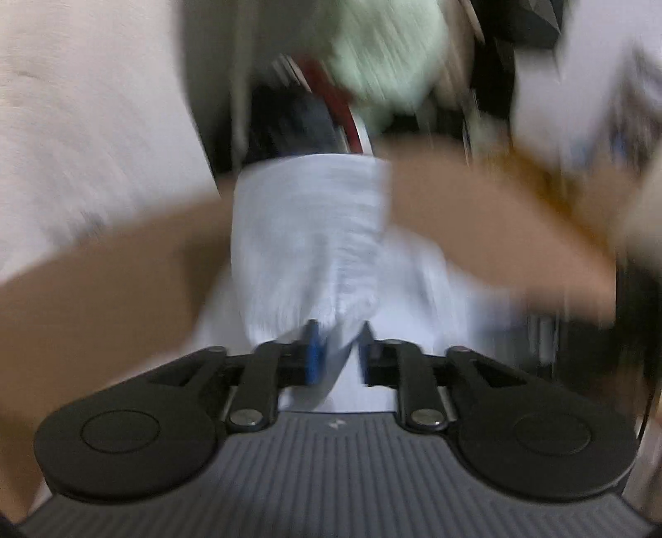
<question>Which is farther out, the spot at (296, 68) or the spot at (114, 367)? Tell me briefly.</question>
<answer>The spot at (296, 68), I'd say.</answer>
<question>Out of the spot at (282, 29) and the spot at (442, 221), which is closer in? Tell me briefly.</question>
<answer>Should be the spot at (442, 221).</answer>
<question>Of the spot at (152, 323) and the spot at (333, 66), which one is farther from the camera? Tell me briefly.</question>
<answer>The spot at (333, 66) is further.</answer>
